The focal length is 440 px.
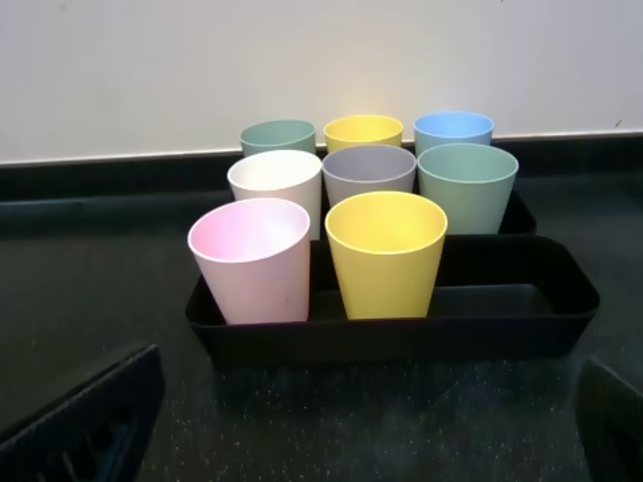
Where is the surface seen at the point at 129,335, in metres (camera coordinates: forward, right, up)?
(0.334, -0.144, -0.071)

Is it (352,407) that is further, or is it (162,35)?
(162,35)

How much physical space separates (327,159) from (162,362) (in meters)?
0.20

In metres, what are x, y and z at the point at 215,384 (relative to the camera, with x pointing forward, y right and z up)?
(0.287, -0.069, -0.094)

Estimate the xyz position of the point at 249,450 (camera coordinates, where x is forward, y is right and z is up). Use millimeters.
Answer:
(244, -40, -117)

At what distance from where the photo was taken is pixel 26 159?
51.7 centimetres

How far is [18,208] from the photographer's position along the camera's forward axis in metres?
0.53

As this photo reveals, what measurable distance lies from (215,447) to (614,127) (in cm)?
48.8

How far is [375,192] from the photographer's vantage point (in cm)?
29.5

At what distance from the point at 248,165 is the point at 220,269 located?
0.15m

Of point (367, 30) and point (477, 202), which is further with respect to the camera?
point (367, 30)

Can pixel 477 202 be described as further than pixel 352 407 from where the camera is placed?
Yes

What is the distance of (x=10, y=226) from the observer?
1.619 ft

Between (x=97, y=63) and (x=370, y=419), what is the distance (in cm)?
43.5

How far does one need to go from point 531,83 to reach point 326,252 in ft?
0.94

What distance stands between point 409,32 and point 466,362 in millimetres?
314

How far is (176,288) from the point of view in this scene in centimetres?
37.6

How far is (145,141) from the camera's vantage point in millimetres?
496

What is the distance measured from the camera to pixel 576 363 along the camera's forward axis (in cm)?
27.0

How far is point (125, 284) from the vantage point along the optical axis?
1.270 ft

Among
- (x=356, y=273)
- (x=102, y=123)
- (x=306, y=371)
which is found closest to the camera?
(x=356, y=273)

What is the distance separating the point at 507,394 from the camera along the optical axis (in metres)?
0.26

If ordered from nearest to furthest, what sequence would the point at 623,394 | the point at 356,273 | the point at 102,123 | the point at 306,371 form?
the point at 623,394 → the point at 356,273 → the point at 306,371 → the point at 102,123
